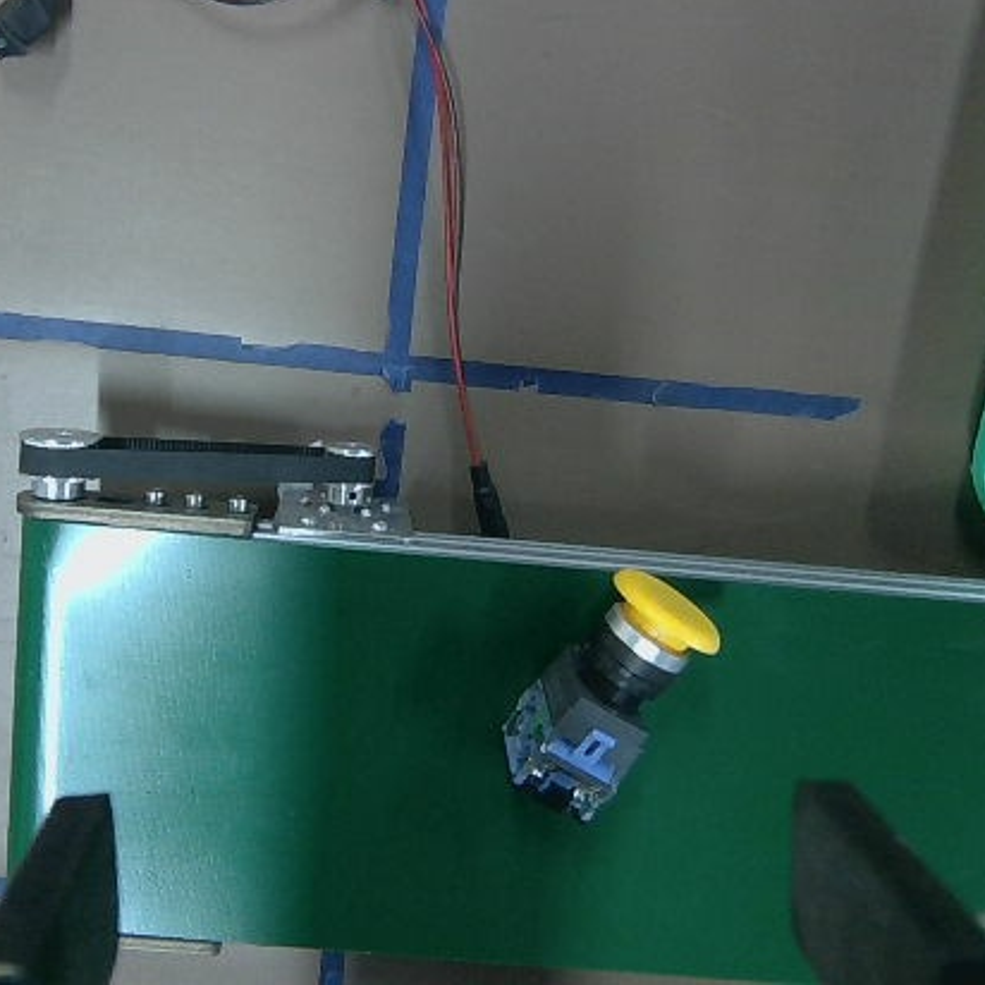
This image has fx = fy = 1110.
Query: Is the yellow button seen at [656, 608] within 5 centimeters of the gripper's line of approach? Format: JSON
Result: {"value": false}
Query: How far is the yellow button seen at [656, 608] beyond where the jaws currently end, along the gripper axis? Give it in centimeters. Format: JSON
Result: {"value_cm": 18.1}
